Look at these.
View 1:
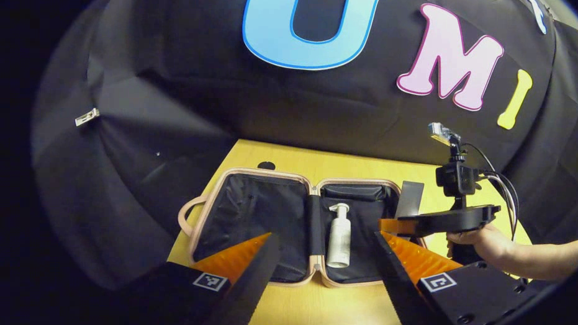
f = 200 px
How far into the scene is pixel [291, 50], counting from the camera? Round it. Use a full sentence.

From the lens, pixel [291, 50] is about 15in away.

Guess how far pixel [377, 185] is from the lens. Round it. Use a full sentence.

From the lens, pixel [377, 185] is about 20in away.

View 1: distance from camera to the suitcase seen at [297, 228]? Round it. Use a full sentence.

Looking through the camera, the suitcase seen at [297, 228] is about 15in away.

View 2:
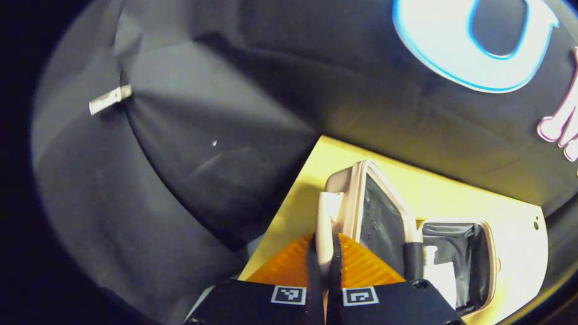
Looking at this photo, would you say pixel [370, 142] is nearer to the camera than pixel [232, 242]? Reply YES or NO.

YES

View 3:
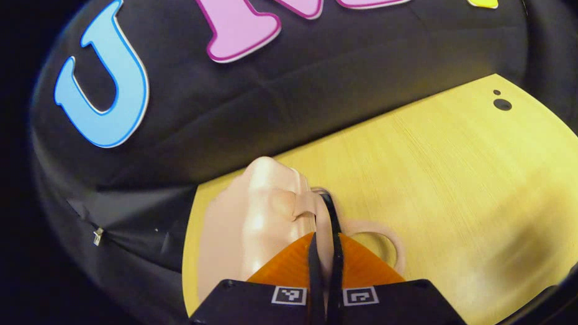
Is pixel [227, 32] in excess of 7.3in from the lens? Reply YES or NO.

YES

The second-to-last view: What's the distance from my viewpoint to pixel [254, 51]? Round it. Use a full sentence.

Along the camera's viewing axis, pixel [254, 51] is 13in out.

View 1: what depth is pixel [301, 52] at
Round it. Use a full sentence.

The camera is separated from pixel [301, 52] by 15in.

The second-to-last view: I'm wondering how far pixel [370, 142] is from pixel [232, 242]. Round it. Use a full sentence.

The 3D distance between pixel [232, 242] and pixel [370, 142] comes to 28in.

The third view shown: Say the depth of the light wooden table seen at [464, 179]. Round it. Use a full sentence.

As far as I can tell, the light wooden table seen at [464, 179] is 11in from the camera.

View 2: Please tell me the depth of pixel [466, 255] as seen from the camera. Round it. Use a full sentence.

The camera sees pixel [466, 255] at a depth of 12in.

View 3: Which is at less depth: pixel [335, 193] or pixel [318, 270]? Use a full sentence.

When pixel [335, 193] and pixel [318, 270] are compared by distance to the camera, the closer is pixel [318, 270].

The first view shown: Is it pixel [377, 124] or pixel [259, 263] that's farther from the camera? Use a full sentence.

Comparing pixel [259, 263] and pixel [377, 124], the more distant object is pixel [377, 124].

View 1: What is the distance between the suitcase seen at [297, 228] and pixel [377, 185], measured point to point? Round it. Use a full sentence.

A string stretched from the suitcase seen at [297, 228] to pixel [377, 185] would measure 10in.

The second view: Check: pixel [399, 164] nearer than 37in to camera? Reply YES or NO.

YES

